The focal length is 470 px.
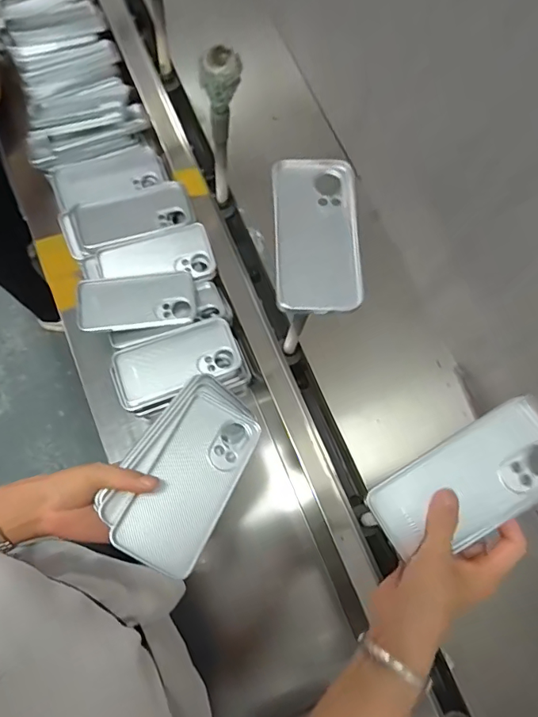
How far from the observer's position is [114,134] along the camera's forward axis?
0.779 metres

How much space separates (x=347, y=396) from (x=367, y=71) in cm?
48.8

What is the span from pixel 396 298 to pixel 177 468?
527 mm

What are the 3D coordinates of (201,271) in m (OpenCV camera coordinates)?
(-0.104, -0.124, 0.713)

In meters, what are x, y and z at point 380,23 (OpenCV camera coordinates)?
(0.128, -0.395, 0.641)

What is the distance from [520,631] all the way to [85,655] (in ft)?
1.919

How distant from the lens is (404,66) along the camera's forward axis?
2.107ft

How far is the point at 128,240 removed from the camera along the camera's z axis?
0.699 m

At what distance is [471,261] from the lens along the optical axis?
0.605 meters

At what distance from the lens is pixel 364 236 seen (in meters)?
0.828

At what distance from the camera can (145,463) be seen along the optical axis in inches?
16.23

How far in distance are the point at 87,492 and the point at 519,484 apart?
14.49 inches

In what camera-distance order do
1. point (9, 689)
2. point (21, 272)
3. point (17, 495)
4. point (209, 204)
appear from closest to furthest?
1. point (9, 689)
2. point (17, 495)
3. point (209, 204)
4. point (21, 272)

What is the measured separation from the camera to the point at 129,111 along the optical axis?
811 mm

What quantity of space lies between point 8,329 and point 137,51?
37.07 inches

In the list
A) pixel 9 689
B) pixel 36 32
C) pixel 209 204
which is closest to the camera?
pixel 9 689

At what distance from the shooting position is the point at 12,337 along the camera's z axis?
1.488 metres

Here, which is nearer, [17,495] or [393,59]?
[17,495]

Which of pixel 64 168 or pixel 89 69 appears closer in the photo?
pixel 64 168

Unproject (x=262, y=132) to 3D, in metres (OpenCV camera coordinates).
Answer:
(-0.017, -0.369, 0.846)

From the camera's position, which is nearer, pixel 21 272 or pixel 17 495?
pixel 17 495

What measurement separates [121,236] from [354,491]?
515 mm

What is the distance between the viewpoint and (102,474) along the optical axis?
389 millimetres
